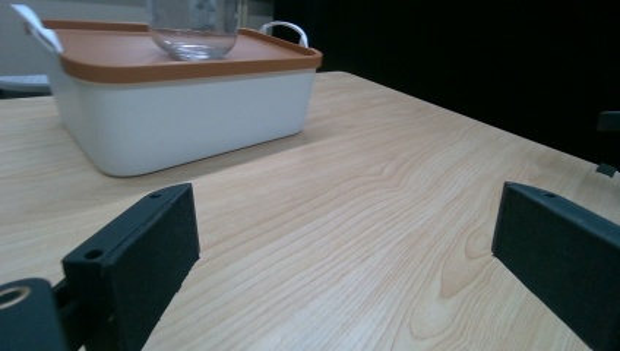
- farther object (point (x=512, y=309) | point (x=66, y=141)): point (x=66, y=141)
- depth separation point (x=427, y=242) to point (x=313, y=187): 0.054 meters
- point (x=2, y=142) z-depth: 0.334 meters
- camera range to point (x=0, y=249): 0.220 meters
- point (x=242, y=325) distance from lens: 0.199 meters
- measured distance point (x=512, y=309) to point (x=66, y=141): 0.472 meters
